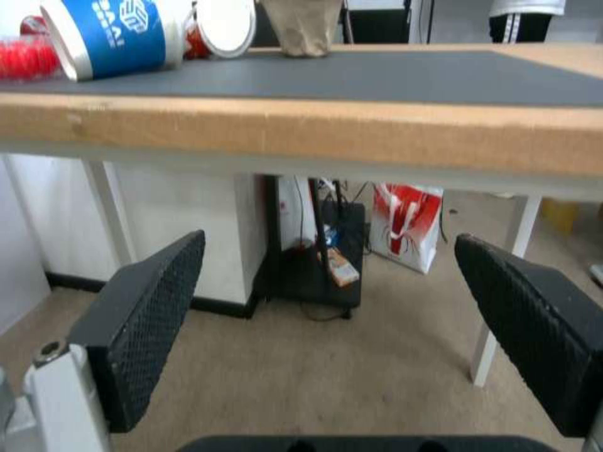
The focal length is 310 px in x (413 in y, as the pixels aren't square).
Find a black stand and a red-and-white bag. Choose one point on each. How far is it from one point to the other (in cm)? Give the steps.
Black stand: pixel (292, 274), depth ≈ 123.6 cm
Red-and-white bag: pixel (405, 225), depth ≈ 130.8 cm
Gap in the image plane ≈ 50.4 cm
Depth gap = 130.8 - 123.6 = 7.2 cm
Total distance = sqrt(gap in the image plane^2 + depth gap^2) = sqrt(50.4^2 + 7.2^2) = 50.9 cm
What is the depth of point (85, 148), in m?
0.249
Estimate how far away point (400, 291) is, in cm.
127.0
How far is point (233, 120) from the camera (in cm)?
19.9
